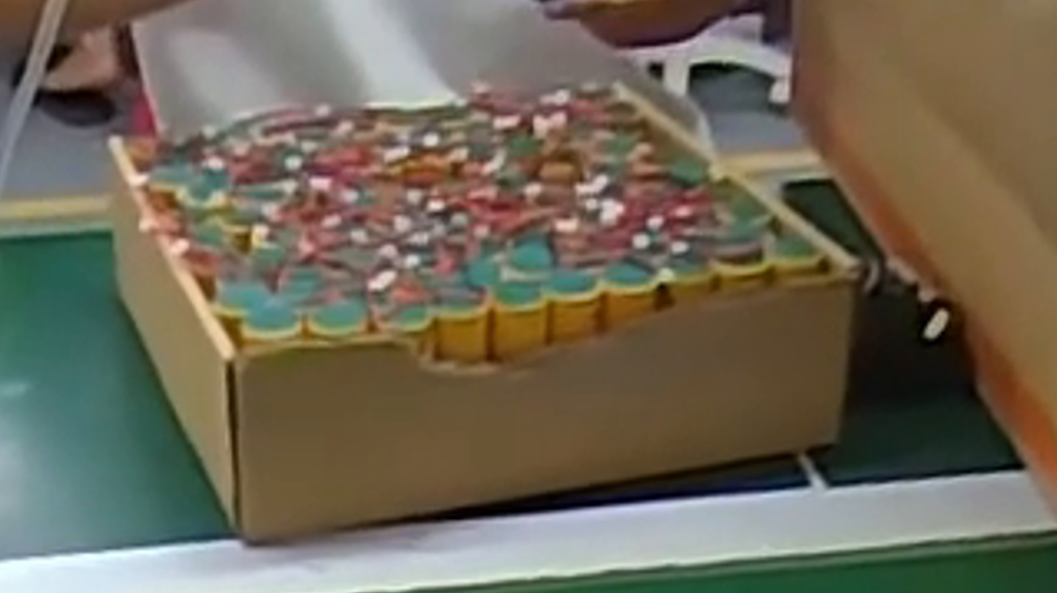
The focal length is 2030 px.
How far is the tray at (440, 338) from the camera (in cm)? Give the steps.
Edge pixels: (154, 372), (855, 257)
True size ~ 28.2 cm
Size in the image = sqrt((855 - 154)**2 + (372 - 257)**2) = 710 px
Depth = focal length * true size / size in the image = 2030 * 28.2 / 710 = 80.6 cm
